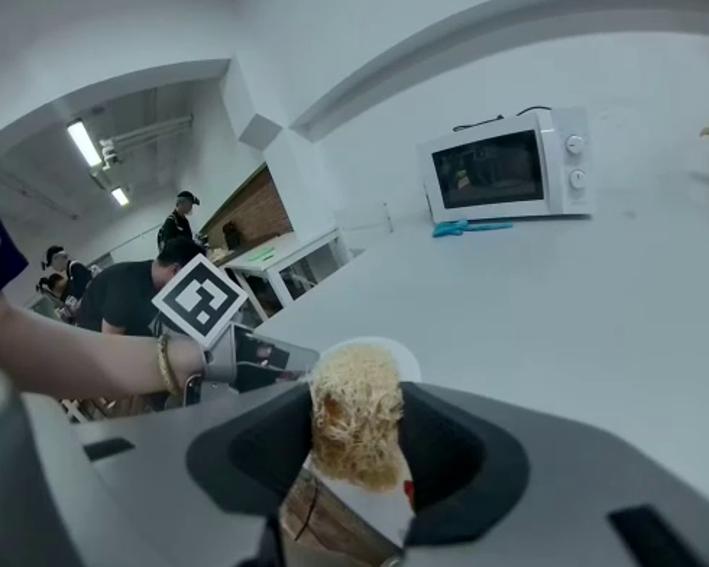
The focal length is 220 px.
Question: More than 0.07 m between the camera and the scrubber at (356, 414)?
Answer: Yes.

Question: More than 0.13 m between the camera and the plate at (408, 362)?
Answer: Yes.

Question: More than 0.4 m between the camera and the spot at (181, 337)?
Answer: No.

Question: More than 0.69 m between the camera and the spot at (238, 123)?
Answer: Yes.

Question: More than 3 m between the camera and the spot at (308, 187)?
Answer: No.

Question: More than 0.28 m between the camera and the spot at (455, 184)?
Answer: Yes.

